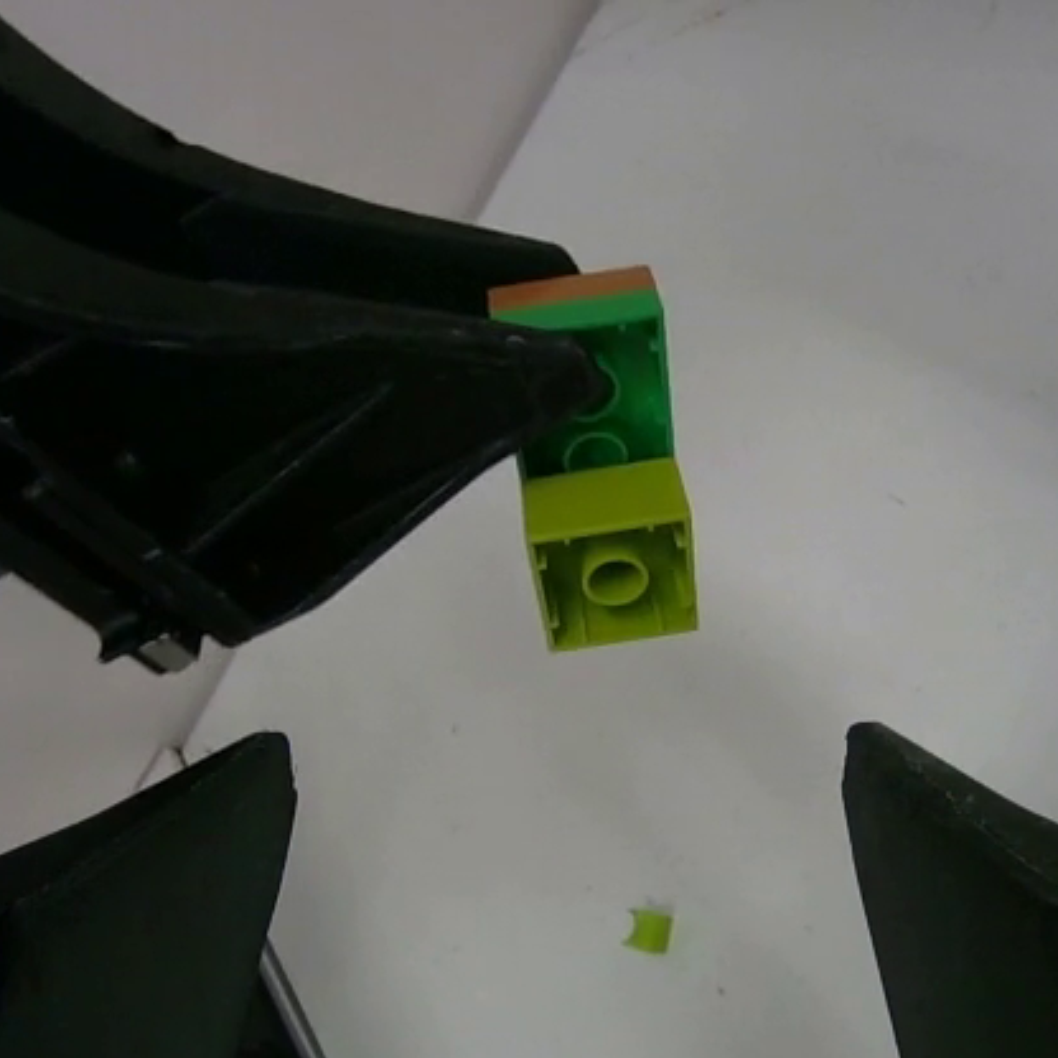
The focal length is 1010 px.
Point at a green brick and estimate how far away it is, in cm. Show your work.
Location: (606, 532)
Edges: (599, 471), (626, 639)
Span in pixels = sqrt((626 - 599)^2 + (639 - 471)^2) = 170 px
True span: about 3.5 cm
Depth = focal length * true span / span in pixels = 1010 * 3.5 / 170 = 20.8 cm
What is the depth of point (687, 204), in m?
0.546
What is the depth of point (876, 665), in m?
0.407
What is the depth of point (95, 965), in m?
0.090
